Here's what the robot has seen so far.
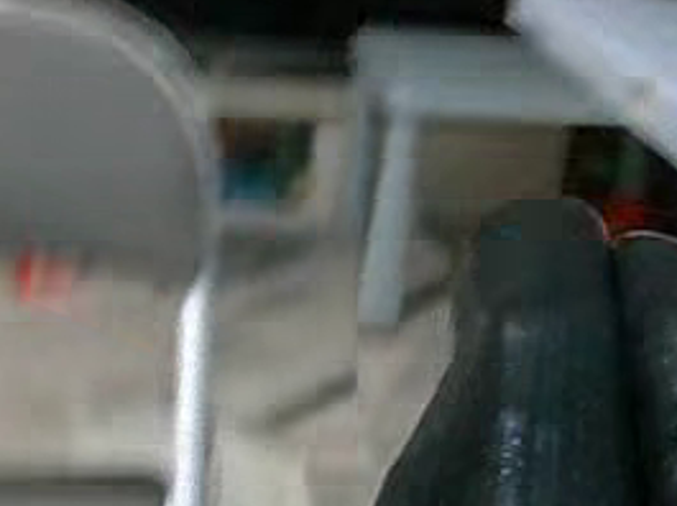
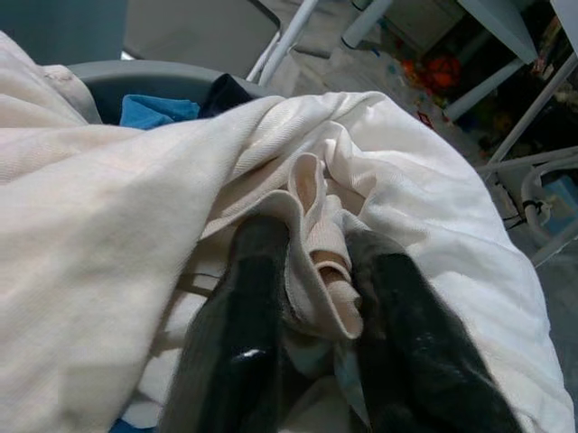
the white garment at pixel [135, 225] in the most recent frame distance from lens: 2.9 inches
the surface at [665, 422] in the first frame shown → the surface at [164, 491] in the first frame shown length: 31.0 inches
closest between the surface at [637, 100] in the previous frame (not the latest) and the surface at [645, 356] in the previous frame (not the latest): The surface at [645, 356] in the previous frame (not the latest)
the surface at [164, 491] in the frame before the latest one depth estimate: 32.3 inches
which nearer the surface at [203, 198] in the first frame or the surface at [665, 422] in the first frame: The surface at [665, 422] in the first frame
